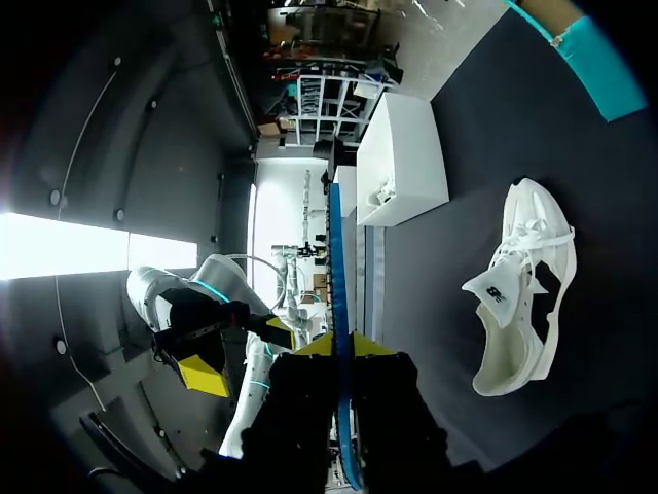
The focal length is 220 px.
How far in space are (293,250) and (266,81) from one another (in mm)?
2766

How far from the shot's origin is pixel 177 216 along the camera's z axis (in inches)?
108.19

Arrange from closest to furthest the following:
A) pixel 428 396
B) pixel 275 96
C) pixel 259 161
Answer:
pixel 428 396 < pixel 275 96 < pixel 259 161

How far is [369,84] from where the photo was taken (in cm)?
252.0

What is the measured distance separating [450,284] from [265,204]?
484.3cm

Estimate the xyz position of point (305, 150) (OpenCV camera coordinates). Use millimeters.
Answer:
(-911, -2415, 4637)

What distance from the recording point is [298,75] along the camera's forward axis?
2257 millimetres

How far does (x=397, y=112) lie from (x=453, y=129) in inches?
5.67

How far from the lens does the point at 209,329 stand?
198 mm

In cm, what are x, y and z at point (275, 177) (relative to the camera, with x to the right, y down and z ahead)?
(-163.5, -178.0, 468.1)

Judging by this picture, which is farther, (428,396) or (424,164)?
(428,396)

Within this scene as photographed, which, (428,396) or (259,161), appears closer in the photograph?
(428,396)

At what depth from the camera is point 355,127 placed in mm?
4215

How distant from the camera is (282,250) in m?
1.67

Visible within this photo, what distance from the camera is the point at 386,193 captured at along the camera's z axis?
0.63 m

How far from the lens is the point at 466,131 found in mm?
356

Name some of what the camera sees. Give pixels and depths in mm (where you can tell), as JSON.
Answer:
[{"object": "insole", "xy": [338, 237]}, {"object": "white shoebox", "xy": [406, 159], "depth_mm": 432}, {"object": "shoe", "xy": [519, 289], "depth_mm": 172}]

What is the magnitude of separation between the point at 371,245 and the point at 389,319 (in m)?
0.47
